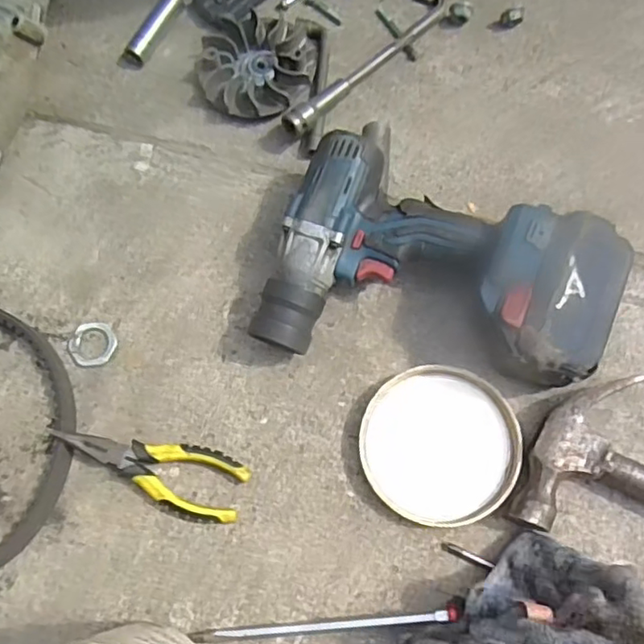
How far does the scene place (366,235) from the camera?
485 mm

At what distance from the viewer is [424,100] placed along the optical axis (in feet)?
1.912

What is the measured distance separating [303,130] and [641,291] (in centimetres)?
32.0

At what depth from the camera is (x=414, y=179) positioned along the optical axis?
55.9 centimetres

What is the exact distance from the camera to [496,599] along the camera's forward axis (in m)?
0.400

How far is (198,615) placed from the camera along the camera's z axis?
0.453 meters

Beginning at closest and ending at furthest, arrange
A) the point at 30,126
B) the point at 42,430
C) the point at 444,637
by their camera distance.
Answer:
the point at 444,637 → the point at 42,430 → the point at 30,126

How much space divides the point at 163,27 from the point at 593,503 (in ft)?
1.876

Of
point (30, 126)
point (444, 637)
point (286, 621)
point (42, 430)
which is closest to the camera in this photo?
point (444, 637)

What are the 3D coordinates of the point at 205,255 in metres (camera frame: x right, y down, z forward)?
(-0.102, -0.058, 0.544)

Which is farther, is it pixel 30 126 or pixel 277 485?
pixel 30 126

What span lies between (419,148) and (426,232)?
0.401 ft

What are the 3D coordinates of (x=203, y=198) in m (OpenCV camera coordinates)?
(-0.107, -0.111, 0.563)

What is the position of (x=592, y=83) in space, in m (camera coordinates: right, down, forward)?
(0.251, -0.220, 0.578)

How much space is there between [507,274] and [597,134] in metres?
0.211

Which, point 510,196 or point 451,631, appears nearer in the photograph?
point 451,631

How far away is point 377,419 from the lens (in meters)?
0.483

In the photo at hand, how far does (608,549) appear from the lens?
1.502ft

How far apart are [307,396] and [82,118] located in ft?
1.116

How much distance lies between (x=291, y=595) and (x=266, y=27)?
0.499 meters

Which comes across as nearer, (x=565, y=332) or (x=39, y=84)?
(x=565, y=332)

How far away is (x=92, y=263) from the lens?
54.7 cm

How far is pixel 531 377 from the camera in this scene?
0.462 m
